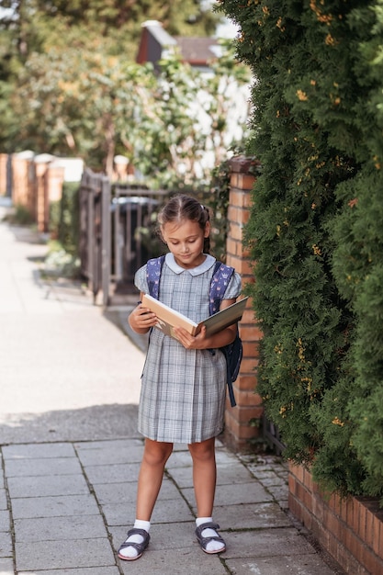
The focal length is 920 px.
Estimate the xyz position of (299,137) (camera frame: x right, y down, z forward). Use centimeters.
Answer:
(40, -55, 338)

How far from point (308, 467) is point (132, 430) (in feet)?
6.97

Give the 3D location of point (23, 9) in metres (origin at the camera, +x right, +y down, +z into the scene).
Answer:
(-7.05, -11.65, 38.75)

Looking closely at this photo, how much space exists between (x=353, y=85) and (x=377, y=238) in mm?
478

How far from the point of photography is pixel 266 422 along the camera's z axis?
5355 mm

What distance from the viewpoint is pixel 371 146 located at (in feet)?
9.02

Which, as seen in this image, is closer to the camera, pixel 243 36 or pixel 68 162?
pixel 243 36

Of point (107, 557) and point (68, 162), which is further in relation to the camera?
point (68, 162)

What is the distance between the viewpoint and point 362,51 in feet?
8.62

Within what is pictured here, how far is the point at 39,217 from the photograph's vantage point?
786 inches

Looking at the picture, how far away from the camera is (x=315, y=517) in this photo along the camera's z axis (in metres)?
4.12

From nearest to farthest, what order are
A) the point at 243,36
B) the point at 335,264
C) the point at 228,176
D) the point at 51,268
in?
the point at 335,264 < the point at 243,36 < the point at 228,176 < the point at 51,268

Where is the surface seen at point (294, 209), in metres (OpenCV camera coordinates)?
(0.42, -0.31, 3.74)

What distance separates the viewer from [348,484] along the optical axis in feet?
11.7

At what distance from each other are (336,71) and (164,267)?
55.0 inches

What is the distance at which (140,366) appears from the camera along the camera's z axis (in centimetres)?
787

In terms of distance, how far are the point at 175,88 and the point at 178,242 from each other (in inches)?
272

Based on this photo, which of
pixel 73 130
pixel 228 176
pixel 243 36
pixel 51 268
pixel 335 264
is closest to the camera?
pixel 335 264

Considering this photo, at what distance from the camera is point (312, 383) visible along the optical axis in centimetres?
364

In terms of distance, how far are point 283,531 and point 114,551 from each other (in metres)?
0.80

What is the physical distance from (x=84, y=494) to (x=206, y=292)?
141 cm

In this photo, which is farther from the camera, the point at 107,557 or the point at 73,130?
the point at 73,130

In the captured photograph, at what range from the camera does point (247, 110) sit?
429 inches
